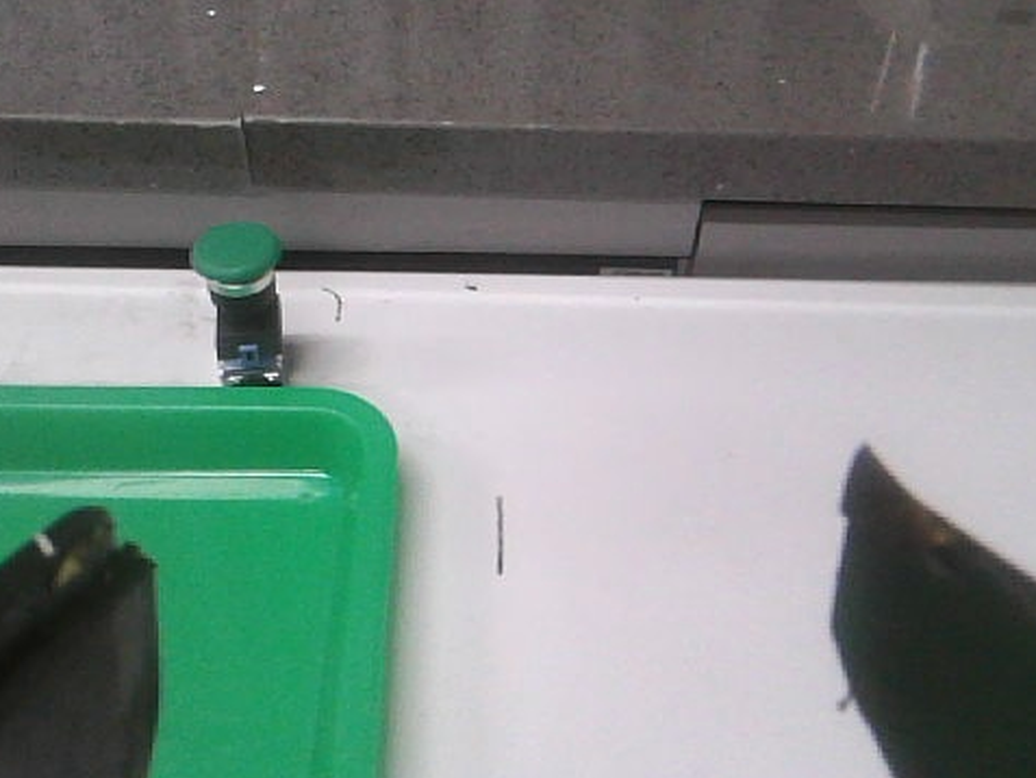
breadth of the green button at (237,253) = 3.7 cm
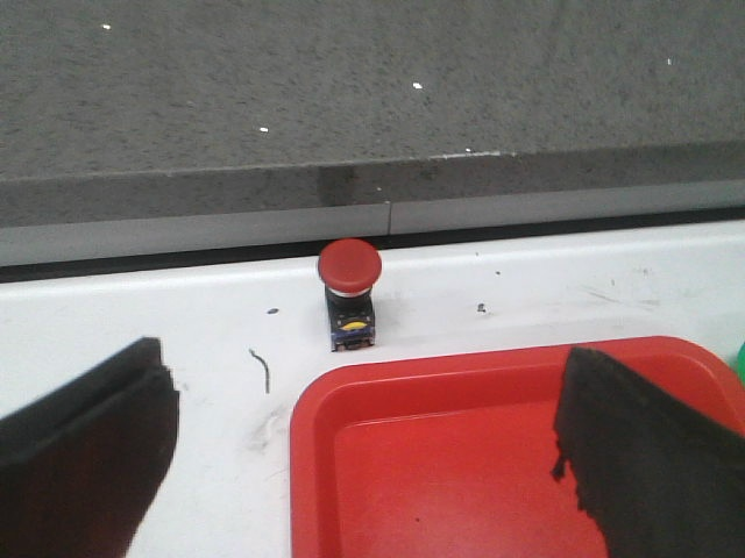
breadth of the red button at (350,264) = 3.8 cm
